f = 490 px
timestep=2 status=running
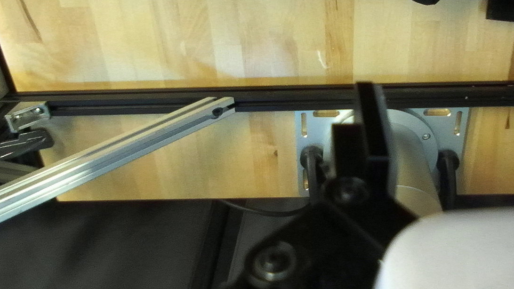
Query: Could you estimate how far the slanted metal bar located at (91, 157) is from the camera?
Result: about 438 millimetres
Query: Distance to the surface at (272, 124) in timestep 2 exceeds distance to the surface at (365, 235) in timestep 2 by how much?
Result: about 444 millimetres
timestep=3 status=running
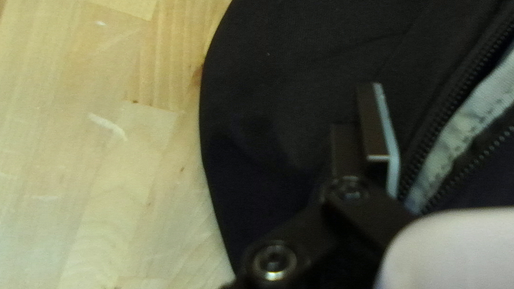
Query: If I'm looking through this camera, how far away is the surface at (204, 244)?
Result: about 294 millimetres
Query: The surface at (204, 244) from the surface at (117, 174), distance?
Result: about 69 millimetres
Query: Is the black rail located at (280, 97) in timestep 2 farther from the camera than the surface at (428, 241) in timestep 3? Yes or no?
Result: yes
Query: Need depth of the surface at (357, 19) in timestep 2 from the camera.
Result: about 463 millimetres
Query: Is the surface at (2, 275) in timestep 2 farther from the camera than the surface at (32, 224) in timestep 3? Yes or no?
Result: yes
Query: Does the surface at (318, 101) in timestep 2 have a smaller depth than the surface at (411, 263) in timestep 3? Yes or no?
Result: no
